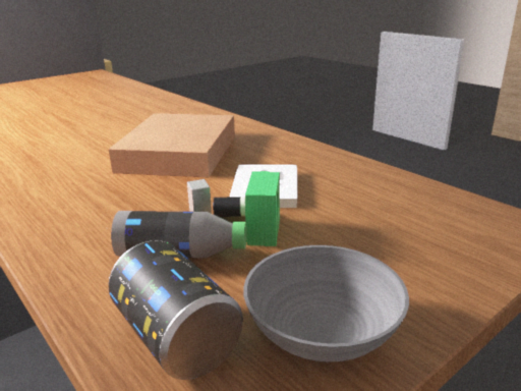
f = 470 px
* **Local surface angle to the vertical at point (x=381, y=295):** 34 deg
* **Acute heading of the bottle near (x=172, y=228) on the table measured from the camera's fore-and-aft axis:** 86 deg
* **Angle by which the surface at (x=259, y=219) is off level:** 90 deg
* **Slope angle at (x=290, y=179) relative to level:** 1 deg
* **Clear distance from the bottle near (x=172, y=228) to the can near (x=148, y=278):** 1.9 inches
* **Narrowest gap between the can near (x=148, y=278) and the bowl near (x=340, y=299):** 0.2 inches
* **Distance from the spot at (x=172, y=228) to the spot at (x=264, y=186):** 4.5 inches
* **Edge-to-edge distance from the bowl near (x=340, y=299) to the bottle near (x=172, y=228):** 2.6 inches
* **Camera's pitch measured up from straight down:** 64 deg
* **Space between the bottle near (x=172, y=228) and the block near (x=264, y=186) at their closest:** 0.2 inches
